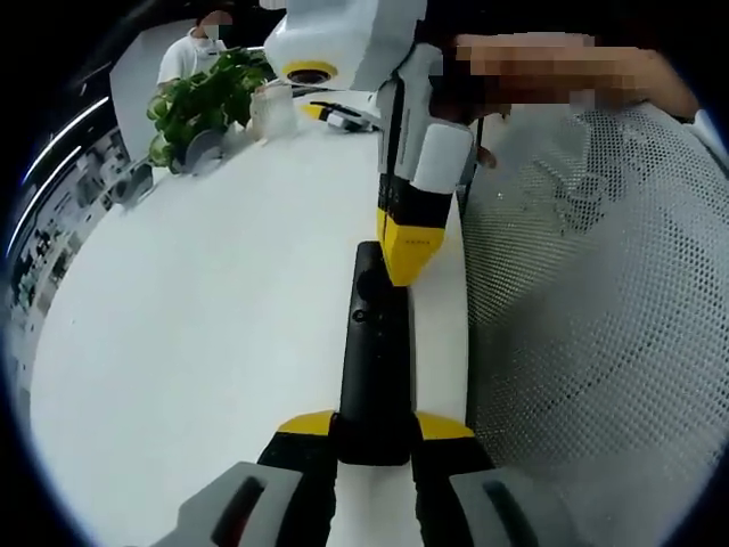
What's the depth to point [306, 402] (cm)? 12.6 centimeters
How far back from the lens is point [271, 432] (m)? 0.114 meters
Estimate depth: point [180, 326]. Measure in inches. 6.1 inches
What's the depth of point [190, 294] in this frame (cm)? 17.5 centimeters
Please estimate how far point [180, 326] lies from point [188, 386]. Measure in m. 0.058 meters
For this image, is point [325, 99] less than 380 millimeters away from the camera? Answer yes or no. no
